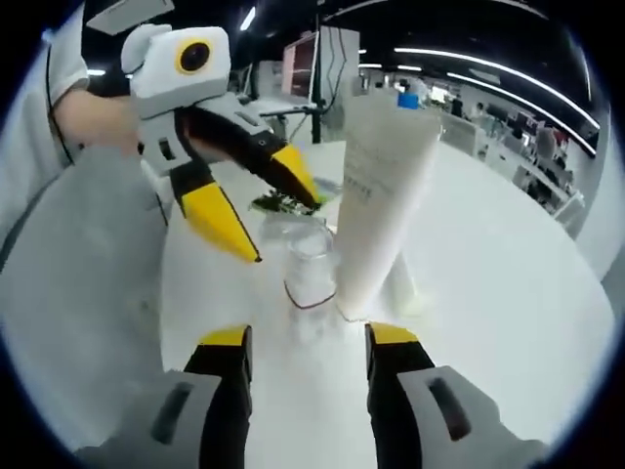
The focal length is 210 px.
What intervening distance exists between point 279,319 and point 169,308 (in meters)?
0.139

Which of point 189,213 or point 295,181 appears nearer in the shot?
point 189,213

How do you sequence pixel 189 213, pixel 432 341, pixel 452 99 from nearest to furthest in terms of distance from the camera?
pixel 189 213 → pixel 432 341 → pixel 452 99

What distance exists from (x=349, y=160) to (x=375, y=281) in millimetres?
79

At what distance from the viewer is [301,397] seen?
139 millimetres

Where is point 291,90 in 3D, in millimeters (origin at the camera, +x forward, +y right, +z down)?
(629, -64, -542)

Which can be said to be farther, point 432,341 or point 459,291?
point 459,291

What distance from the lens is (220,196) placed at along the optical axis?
0.337ft

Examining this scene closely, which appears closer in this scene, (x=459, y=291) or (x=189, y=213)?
(x=189, y=213)

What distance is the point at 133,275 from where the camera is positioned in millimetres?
247

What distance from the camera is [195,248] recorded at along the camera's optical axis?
0.276 meters

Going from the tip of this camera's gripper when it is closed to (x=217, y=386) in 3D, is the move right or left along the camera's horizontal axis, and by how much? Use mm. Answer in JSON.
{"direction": "left", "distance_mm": 42}

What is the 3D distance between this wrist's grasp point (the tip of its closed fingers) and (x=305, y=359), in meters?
0.073

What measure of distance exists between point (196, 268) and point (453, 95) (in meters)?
5.466

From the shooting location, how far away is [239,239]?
0.102 meters

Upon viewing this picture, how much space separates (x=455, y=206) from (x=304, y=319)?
0.419 m

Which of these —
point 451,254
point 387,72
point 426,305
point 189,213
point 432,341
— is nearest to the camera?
point 189,213

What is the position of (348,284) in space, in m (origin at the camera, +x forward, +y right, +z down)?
(0.143, 0.028, 0.034)

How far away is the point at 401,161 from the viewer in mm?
76

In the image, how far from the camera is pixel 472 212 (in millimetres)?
356

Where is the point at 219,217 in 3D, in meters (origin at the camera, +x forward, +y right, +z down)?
(0.100, -0.046, -0.010)

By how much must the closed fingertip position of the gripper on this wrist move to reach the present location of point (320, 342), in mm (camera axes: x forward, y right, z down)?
(54, 0, 47)

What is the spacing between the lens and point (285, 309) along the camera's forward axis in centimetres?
21.0

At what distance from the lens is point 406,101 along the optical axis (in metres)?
2.286

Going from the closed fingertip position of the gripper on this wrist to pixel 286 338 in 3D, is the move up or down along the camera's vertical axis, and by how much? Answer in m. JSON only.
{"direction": "down", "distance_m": 0.044}

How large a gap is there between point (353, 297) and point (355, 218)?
6.4 centimetres
